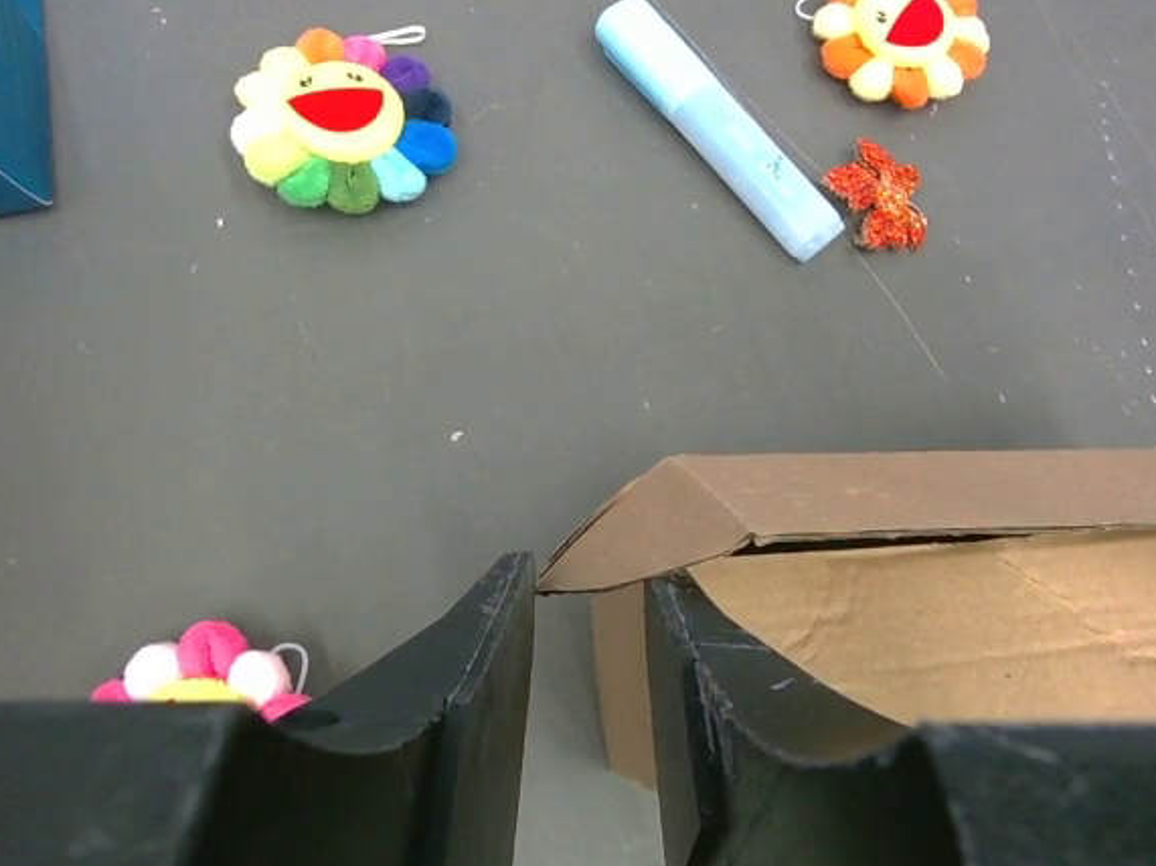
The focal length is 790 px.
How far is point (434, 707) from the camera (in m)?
0.08
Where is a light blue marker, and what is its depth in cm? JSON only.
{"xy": [644, 47], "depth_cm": 28.4}
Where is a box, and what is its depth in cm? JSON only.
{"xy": [942, 583], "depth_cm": 17.1}
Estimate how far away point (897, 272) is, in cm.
29.3
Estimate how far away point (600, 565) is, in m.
0.15
